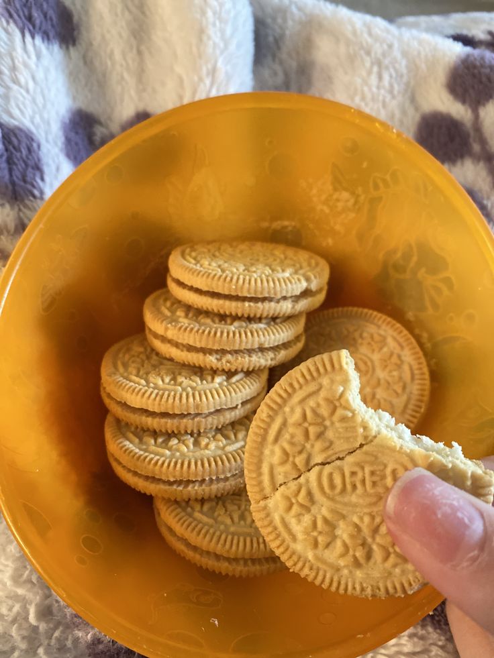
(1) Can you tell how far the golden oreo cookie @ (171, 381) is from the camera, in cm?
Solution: Close to 24.1 centimetres.
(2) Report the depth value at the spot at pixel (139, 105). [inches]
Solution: Maybe 11.0 inches.
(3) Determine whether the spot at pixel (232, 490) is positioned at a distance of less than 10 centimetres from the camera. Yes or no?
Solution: no
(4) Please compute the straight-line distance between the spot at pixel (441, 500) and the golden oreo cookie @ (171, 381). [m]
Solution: They're about 0.089 metres apart.
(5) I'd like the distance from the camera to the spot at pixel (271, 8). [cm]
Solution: About 28.9 centimetres.
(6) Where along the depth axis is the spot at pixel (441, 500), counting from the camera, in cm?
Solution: It's about 17.8 centimetres away.
